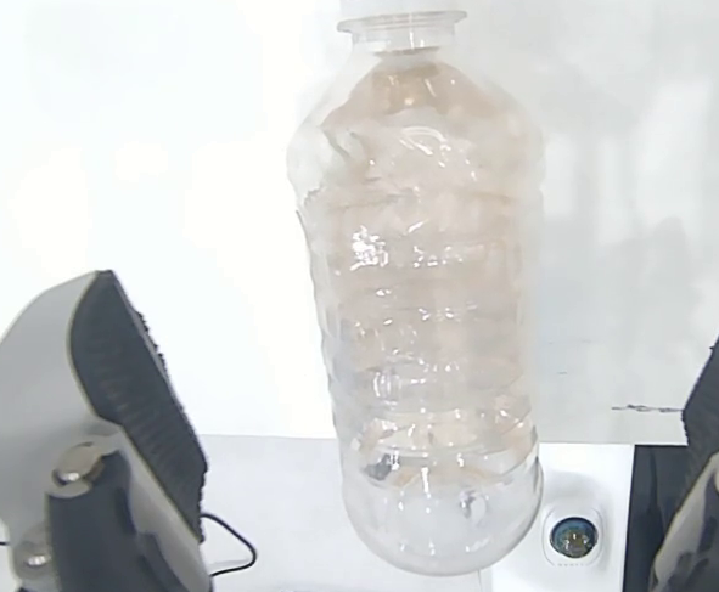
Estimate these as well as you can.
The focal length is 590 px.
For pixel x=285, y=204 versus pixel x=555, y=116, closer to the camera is pixel x=555, y=116.
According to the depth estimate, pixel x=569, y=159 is 7 inches from the camera.
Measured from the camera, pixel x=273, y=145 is 8 inches away.
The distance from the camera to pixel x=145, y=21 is 7 inches.
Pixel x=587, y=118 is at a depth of 7 inches.
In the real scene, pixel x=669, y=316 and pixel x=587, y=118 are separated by 3 inches, point to point.
